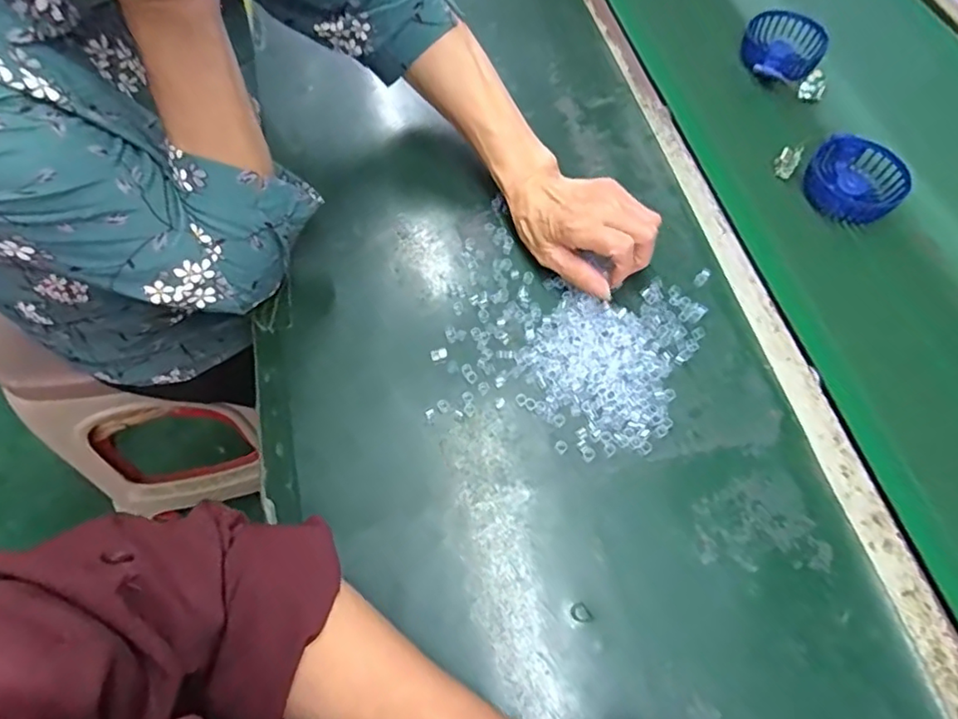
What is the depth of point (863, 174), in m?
0.55
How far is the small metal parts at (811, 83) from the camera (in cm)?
64.6
